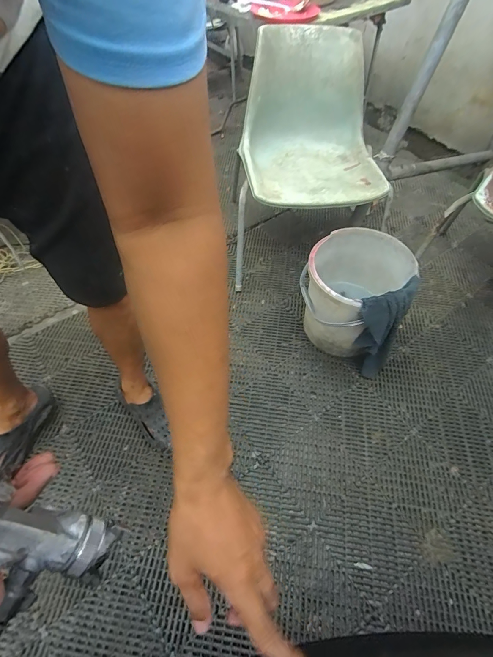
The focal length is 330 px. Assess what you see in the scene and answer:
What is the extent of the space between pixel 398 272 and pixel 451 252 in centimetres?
60.5

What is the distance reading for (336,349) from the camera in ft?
3.513

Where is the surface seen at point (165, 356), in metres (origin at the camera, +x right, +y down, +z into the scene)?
(-0.067, 0.023, 0.277)

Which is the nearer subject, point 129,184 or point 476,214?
point 129,184

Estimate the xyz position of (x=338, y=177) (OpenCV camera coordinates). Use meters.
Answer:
(0.325, -0.532, 1.171)

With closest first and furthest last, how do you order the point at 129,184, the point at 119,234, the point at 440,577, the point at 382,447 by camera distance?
the point at 129,184 < the point at 119,234 < the point at 440,577 < the point at 382,447

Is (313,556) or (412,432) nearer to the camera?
(313,556)

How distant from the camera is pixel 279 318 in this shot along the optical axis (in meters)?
1.199

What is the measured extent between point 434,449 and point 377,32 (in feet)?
5.605

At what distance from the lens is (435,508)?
0.843 meters

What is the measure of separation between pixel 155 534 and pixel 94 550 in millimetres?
764

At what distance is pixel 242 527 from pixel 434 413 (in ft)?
2.880

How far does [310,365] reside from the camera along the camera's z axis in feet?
3.563

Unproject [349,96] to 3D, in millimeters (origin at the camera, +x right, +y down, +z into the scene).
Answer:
(355, -803, 1148)

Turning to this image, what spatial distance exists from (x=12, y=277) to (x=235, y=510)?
1.344 metres

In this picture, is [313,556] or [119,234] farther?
[313,556]

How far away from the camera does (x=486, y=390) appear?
3.348ft

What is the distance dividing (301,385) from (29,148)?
87.1 centimetres

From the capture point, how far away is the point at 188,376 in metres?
0.276

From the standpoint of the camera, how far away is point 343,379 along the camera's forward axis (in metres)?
1.058

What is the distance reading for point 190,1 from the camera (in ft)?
0.590

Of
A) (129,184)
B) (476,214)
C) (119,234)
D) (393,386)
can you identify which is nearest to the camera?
(129,184)

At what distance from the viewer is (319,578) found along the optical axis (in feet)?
2.495
